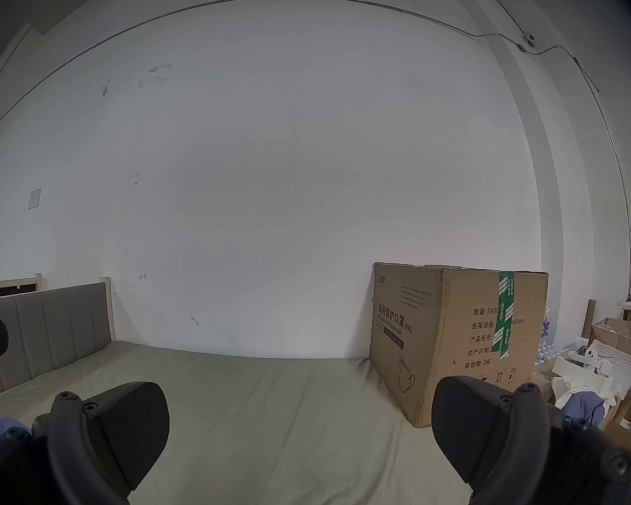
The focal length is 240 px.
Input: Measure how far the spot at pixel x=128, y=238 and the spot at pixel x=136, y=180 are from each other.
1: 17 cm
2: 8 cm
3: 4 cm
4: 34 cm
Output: 4: 34 cm
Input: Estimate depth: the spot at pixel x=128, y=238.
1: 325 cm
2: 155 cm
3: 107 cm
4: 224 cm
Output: 3: 107 cm
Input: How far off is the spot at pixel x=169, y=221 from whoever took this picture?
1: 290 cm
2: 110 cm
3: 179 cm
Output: 2: 110 cm
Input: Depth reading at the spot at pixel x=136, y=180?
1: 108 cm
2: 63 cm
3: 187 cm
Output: 1: 108 cm
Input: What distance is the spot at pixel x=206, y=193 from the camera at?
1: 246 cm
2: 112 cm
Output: 2: 112 cm
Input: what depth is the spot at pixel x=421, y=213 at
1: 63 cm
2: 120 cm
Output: 2: 120 cm
